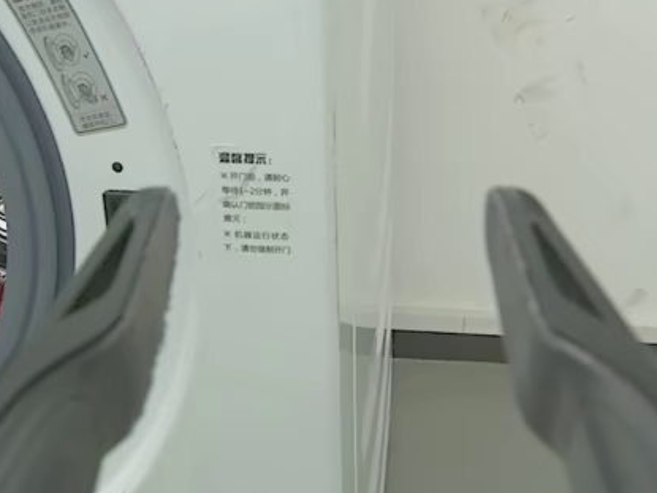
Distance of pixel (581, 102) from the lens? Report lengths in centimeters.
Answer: roughly 89.2 centimeters
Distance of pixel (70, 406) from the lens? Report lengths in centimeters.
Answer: roughly 7.9 centimeters
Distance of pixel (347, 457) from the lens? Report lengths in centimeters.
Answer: roughly 40.6 centimeters
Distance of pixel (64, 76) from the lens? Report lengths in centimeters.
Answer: roughly 33.6 centimeters
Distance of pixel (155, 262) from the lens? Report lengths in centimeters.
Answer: roughly 9.9 centimeters
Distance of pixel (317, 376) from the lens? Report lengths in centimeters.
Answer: roughly 36.6 centimeters
